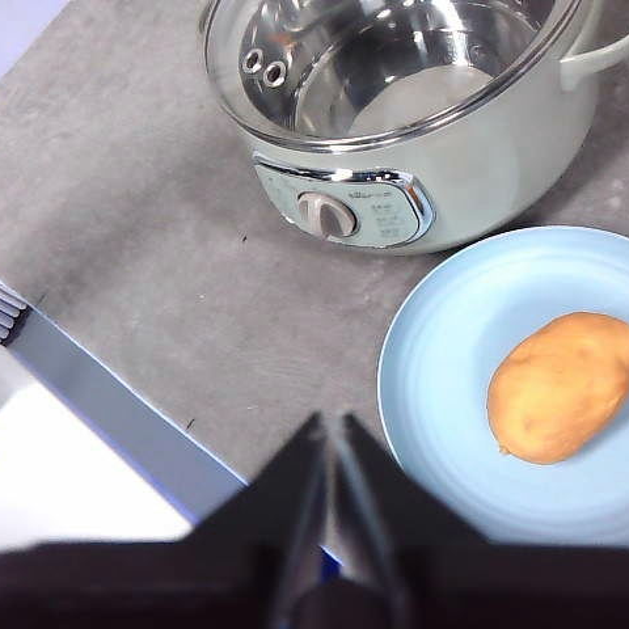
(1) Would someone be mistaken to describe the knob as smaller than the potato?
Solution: No
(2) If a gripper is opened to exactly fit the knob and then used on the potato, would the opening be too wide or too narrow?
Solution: Too narrow
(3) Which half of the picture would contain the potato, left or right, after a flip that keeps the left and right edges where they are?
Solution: Right
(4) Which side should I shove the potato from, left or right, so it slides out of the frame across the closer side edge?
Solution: Left
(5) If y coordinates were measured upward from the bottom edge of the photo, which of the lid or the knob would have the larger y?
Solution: The lid
